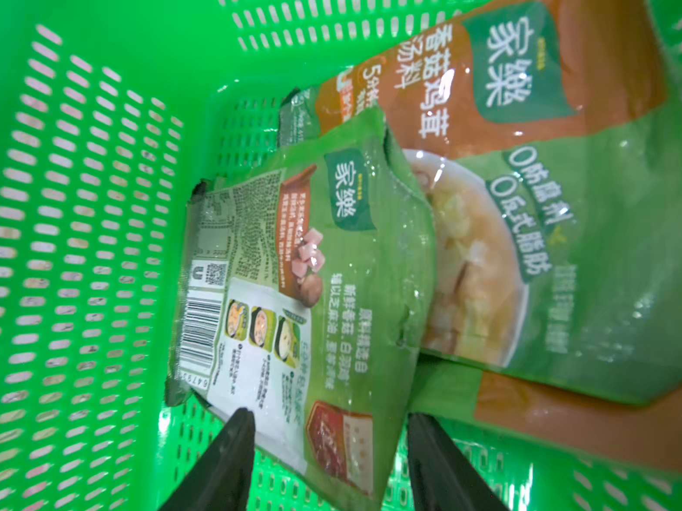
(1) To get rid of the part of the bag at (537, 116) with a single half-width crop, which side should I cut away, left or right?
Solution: right
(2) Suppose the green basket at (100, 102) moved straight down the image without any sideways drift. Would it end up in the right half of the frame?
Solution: no
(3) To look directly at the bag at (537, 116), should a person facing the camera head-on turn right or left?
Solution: left
